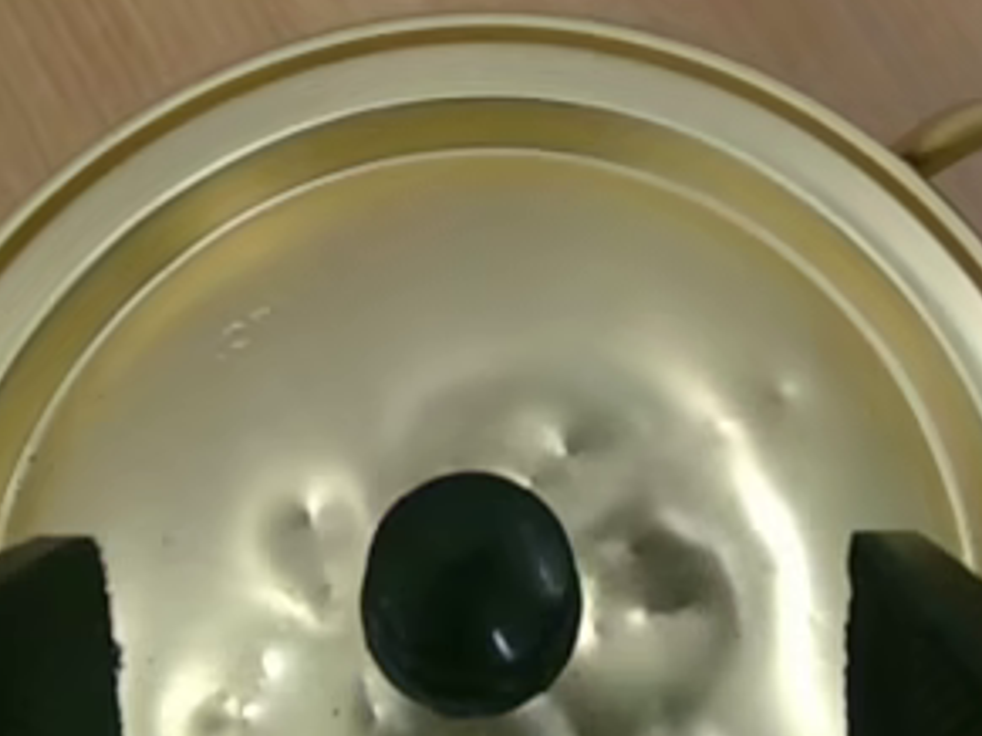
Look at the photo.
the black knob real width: 27 mm
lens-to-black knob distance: 158 mm
